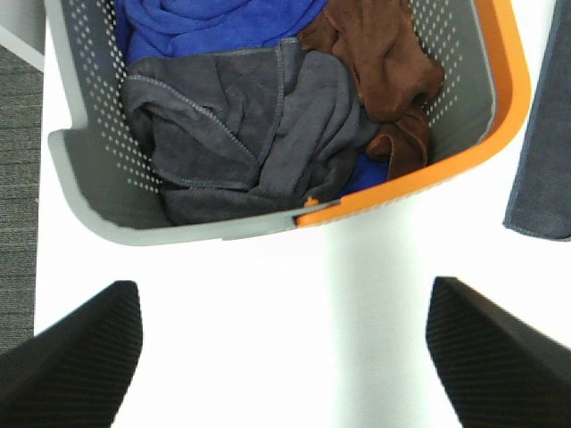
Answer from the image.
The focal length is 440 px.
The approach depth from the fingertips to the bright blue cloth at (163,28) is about 32.5 cm.
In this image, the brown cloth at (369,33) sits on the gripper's right.
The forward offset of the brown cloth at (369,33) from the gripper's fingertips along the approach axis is 29.1 cm.
